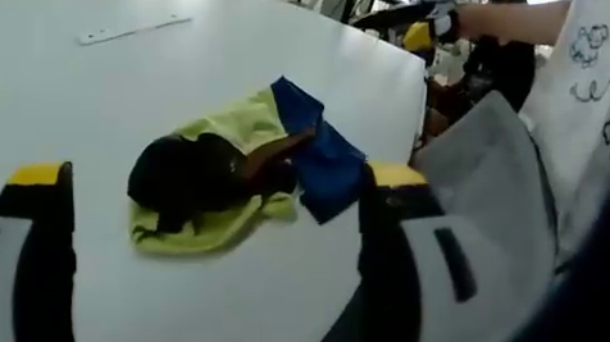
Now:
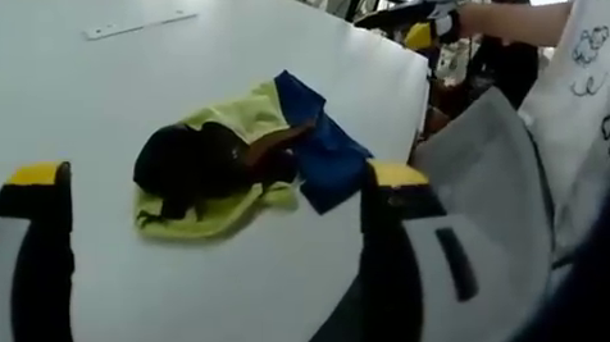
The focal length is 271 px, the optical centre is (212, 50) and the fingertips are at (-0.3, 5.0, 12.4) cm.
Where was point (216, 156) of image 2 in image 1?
[213, 168]
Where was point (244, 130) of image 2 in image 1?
[241, 140]
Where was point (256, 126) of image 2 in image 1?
[254, 135]
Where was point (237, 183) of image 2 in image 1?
[235, 196]
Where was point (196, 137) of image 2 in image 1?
[192, 149]
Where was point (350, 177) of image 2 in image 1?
[350, 185]
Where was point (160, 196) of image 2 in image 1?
[156, 210]
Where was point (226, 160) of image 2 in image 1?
[223, 173]
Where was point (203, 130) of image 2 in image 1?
[198, 141]
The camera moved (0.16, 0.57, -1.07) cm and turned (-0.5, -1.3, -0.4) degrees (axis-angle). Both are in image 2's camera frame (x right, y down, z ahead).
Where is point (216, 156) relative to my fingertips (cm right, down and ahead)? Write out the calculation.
Same point in image 1: (213, 168)
Lens distortion: small
Corrected for the turn = (213, 168) rotated by (0.5, 1.3, 0.4) degrees = (218, 165)
Shift in y = 165 - 156 = 9 px, too small to triangulate
Estimated depth ≈ 23.5 cm
Right of the camera ≈ 0.3 cm
Down from the camera ≈ 9.7 cm
Offset = (right, down, depth) - fingertips = (0.3, 9.7, 23.5) - (-0.3, 5.0, 12.4) = (0.6, 4.7, 11.1) cm
Between the fingers? no
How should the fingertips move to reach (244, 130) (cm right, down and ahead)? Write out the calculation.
Same point in image 1: (241, 140)
Lens distortion: small
Corrected for the turn = (241, 140) rotated by (0.5, 1.3, 0.4) degrees = (247, 138)
Shift in y = 138 - 130 = 8 px, too small to triangulate
Estimated depth ≈ 27.7 cm
Right of the camera ≈ 3.3 cm
Down from the camera ≈ 8.4 cm
Offset = (right, down, depth) - fingertips = (3.3, 8.4, 27.7) - (-0.3, 5.0, 12.4) = (3.6, 3.4, 15.3) cm
Between the fingers? no
